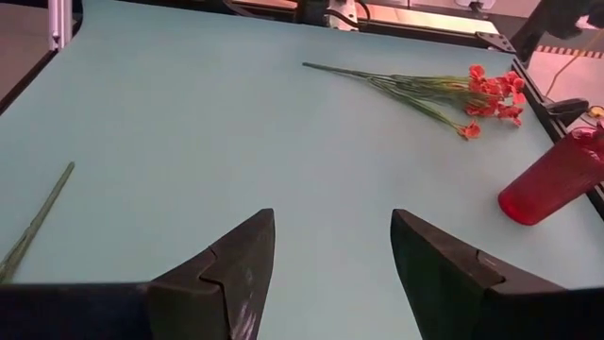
Relative to the camera, the surface at (215, 279) sits at a depth of 0.060 meters.
Relative to the camera, the surface at (45, 257) sits at a depth of 0.270 meters.
Relative to the camera, the surface at (206, 245) sits at a depth of 0.296 meters.
